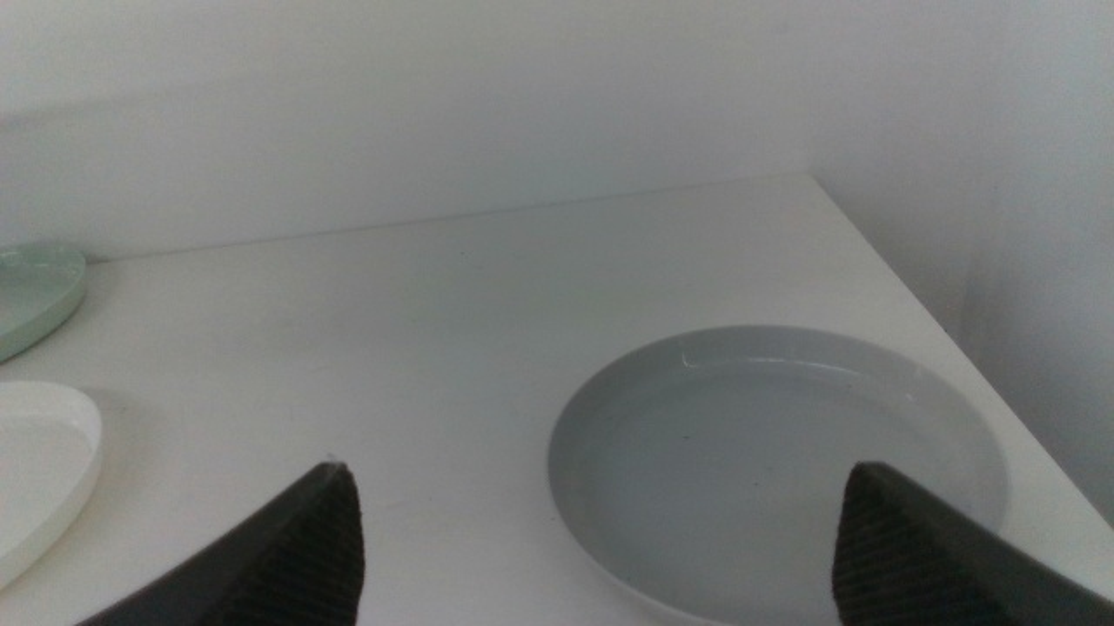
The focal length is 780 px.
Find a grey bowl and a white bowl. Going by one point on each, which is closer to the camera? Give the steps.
Grey bowl: pixel (785, 461), depth ≈ 35.6 cm
White bowl: pixel (35, 470), depth ≈ 40.4 cm
Depths: 35.6 < 40.4
Answer: grey bowl
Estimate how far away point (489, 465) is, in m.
0.376
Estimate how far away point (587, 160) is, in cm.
61.1
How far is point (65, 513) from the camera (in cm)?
36.4
